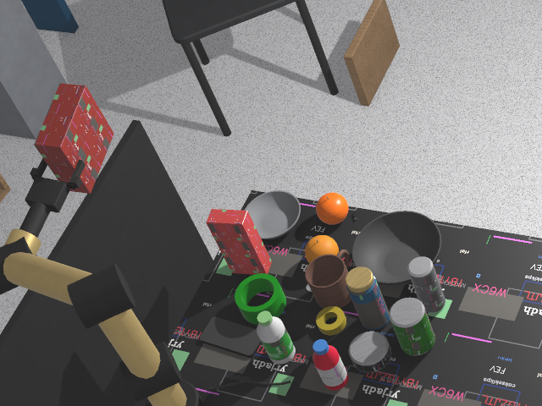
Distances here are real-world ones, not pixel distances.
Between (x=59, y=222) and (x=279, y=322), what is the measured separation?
192.9cm

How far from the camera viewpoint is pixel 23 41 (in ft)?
16.386

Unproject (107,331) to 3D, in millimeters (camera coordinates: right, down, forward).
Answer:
(-313, 246, 2823)

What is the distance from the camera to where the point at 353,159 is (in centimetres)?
463.5

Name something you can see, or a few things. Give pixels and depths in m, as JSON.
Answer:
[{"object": "mug", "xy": [329, 279], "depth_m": 3.218}, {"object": "bottle", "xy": [329, 365], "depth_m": 2.967}]

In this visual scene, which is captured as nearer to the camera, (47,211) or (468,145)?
(47,211)

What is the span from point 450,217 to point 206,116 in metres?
1.015

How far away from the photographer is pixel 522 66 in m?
4.680

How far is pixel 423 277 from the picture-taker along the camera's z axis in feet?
9.805

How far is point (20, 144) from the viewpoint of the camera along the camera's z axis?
5.149 metres

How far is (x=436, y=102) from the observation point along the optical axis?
15.381 feet

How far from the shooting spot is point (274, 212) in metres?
3.393

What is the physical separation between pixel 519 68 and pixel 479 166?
415mm

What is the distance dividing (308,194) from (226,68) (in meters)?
0.714

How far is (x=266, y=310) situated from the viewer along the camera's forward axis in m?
3.167

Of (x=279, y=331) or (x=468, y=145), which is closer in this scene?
(x=279, y=331)

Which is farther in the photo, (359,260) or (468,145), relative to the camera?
(468,145)

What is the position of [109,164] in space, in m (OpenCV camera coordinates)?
(-0.372, -0.089, 3.388)
